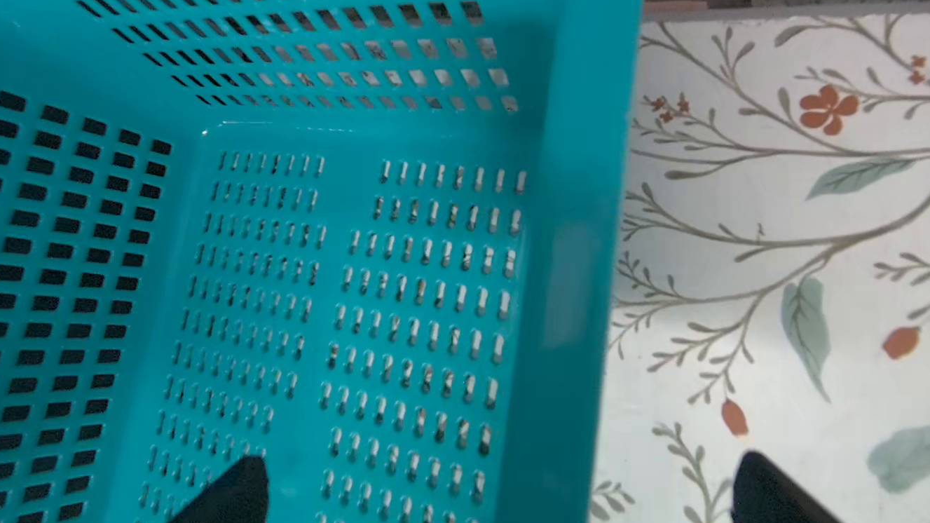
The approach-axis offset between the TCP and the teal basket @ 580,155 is 0.008 m.
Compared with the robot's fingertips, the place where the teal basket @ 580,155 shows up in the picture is higher.
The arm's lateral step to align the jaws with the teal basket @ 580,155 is 0.014 m to the right.
